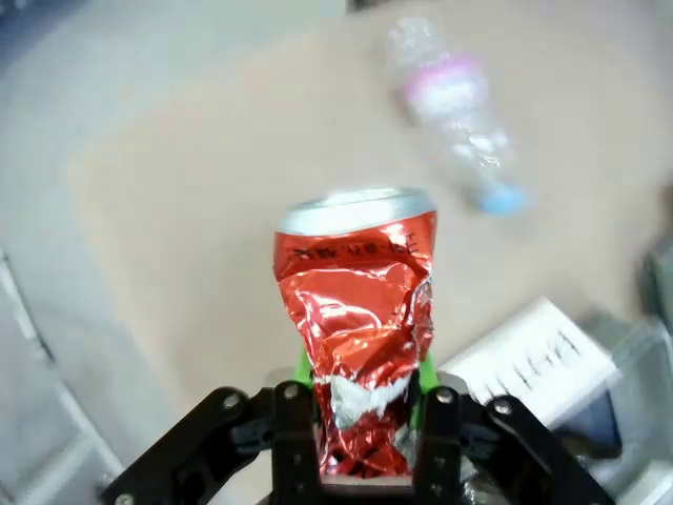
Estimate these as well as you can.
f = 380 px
- Is the point at 160,336 nearer to the camera than the point at 467,114, or the other way round?
- The point at 467,114, it seems.
- Does the point at 557,372 lie beyond 40 cm of the camera? (yes/no)
- no
- Is the point at 370,150 more than 51 cm from where the picture was taken? (yes/no)
- no
- From where this photo was taken, how far away is the point at 457,228? Use centimeters.
- 31.4 cm, roughly.
- How much is the distance from the point at 370,150 to the point at 557,372? Use centimeters.
- About 23.8 cm.
- Give me the depth of the point at 281,132. Use centimeters.
- Somewhere near 29.4 cm.
